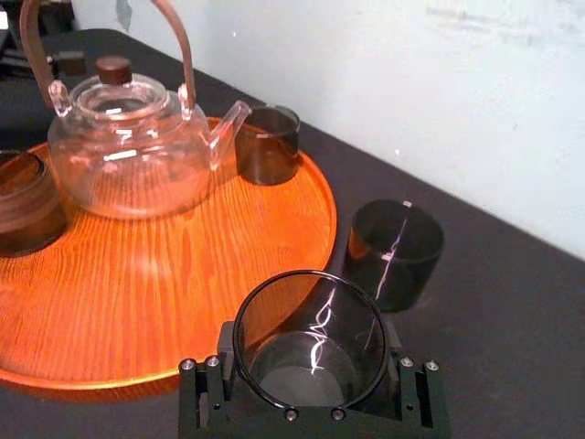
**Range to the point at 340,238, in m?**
0.33

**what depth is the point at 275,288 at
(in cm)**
18

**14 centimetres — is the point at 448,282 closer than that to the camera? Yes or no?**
No.

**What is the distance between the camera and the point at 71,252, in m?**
0.29

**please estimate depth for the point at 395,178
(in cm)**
41

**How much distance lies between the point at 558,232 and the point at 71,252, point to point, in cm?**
45

